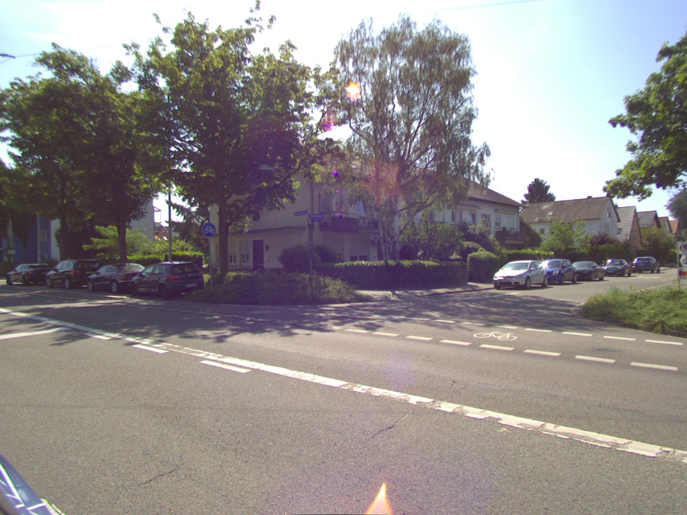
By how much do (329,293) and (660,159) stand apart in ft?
41.7

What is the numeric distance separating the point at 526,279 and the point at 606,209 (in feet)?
167

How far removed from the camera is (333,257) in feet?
79.2

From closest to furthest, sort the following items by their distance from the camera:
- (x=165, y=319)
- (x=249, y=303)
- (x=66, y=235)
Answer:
(x=165, y=319), (x=249, y=303), (x=66, y=235)

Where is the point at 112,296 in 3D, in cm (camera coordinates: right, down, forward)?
(-1084, 178, 2007)

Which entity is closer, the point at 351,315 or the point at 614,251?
the point at 351,315

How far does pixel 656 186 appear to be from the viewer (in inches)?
673

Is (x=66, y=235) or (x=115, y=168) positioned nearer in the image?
(x=115, y=168)

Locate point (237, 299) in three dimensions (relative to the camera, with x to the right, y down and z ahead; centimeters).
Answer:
(-392, 149, 1574)

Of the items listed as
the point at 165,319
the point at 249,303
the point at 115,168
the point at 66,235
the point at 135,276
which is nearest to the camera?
the point at 165,319

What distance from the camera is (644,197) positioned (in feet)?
58.1

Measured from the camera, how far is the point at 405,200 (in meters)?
23.0

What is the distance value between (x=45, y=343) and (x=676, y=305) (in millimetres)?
12276

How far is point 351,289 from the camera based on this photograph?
1678 cm

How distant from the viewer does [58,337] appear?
325 inches

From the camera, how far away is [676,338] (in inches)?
315

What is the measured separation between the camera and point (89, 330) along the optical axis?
29.5ft

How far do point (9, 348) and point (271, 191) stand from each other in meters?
12.3

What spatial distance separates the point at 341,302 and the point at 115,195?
719 inches

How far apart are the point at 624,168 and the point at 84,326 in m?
19.8

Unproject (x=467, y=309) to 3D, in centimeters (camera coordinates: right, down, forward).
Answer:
(378, 153, 1308)

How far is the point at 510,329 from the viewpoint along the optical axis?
9059 millimetres

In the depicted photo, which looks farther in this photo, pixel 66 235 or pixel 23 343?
pixel 66 235
